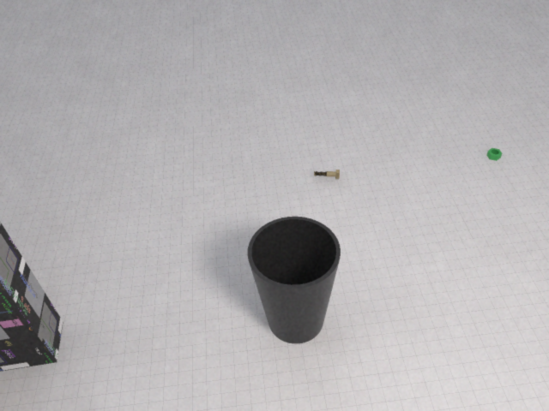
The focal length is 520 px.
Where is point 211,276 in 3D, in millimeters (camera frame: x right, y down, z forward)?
(-57, 65, 467)

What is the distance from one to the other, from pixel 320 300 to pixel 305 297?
0.064 feet

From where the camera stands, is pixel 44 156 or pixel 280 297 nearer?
pixel 280 297

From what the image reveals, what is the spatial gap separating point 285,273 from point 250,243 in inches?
2.50

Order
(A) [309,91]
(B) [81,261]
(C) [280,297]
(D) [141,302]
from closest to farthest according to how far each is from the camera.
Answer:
(C) [280,297], (D) [141,302], (B) [81,261], (A) [309,91]

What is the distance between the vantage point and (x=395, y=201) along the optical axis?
52.3 cm

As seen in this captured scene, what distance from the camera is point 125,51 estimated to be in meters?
0.766

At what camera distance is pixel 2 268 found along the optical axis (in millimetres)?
343

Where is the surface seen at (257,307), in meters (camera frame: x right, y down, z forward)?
(-0.014, 0.088, 0.442)

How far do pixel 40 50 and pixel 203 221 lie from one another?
0.463m

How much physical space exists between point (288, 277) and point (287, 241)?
41 mm

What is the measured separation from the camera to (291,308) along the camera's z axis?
1.207ft

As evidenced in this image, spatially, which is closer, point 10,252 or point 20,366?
point 10,252

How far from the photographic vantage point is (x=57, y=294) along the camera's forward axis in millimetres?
462

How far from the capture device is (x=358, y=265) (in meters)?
0.469

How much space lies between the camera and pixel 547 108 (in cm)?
62.1

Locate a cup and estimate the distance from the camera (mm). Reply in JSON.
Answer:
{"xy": [294, 264], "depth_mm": 419}

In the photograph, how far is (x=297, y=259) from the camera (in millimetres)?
416
